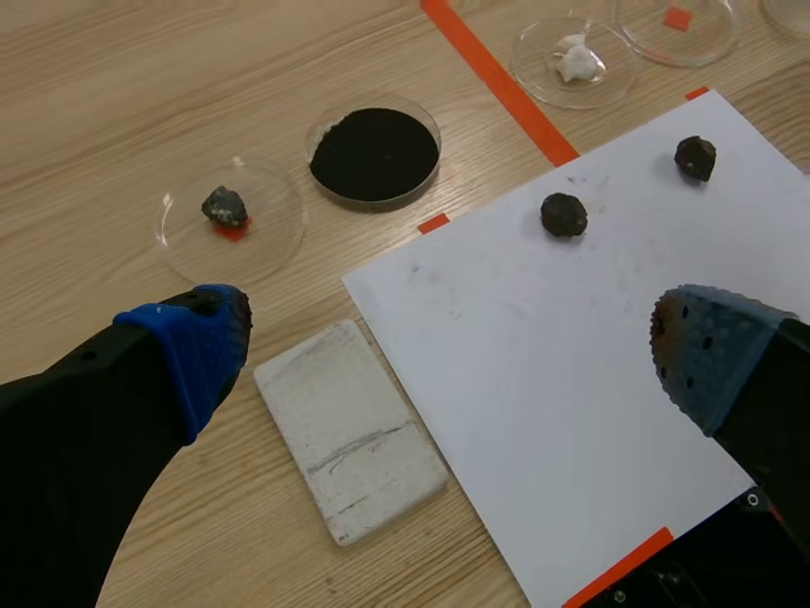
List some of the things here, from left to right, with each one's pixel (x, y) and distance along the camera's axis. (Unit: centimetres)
dark rock: [225, 208]; 29.6 cm
petri dish with black powder: [238, 222]; 30.2 cm
petri dish with black powder: [371, 151]; 32.9 cm
white paper sheet: [517, 329]; 28.2 cm
clear glass dish: [535, 52]; 36.4 cm
dark rock: [563, 214]; 29.3 cm
white cotton piece: [568, 42]; 35.3 cm
white cotton piece: [579, 63]; 34.3 cm
clear glass dish: [687, 33]; 37.2 cm
dark rock: [695, 156]; 30.9 cm

